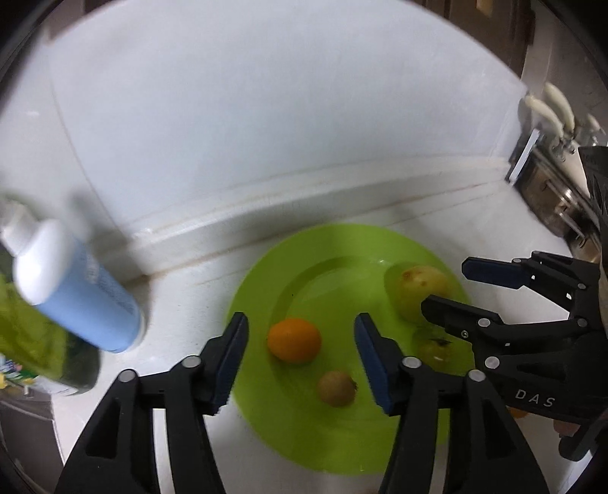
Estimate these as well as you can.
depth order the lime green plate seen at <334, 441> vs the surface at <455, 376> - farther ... the lime green plate seen at <334, 441>
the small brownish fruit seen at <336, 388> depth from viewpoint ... 13.4 centimeters
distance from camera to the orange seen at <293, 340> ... 14.8 centimeters
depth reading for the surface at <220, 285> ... 20.8 centimeters
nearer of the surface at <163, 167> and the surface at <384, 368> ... the surface at <384, 368>
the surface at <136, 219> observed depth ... 17.1 centimeters
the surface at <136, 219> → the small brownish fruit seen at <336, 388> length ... 21.3 centimeters
